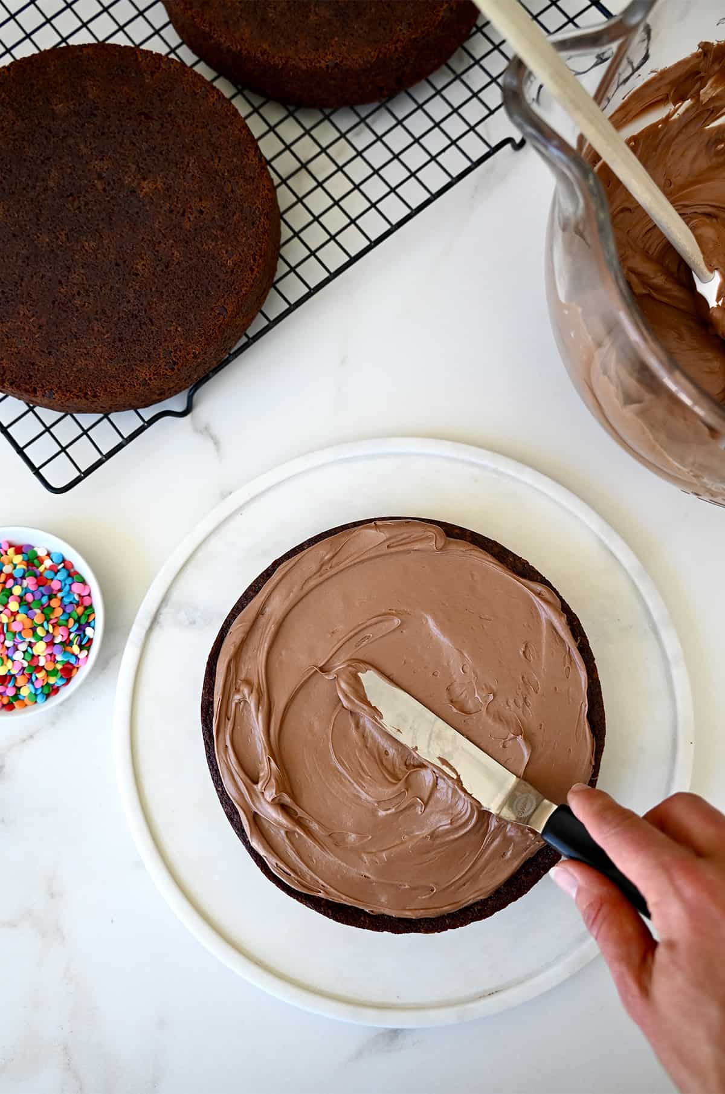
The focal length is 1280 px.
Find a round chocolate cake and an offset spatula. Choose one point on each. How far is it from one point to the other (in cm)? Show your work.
Round chocolate cake: pixel (368, 777), depth ≈ 64.0 cm
Offset spatula: pixel (489, 780), depth ≈ 62.2 cm
Offset in the image plane ≈ 5.8 cm
Depth offset = 64.0 − 62.2 = 1.8 cm
Distance = √(offset in the image plane² + depth offset²) = √(5.8² + 1.8²) = 6.1 cm
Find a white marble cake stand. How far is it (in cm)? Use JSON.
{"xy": [195, 806], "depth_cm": 69.1}
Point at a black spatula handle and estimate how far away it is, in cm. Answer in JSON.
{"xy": [588, 852], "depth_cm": 57.7}
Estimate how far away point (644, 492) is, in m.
0.712
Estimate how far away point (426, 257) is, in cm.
72.8
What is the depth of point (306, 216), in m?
0.726
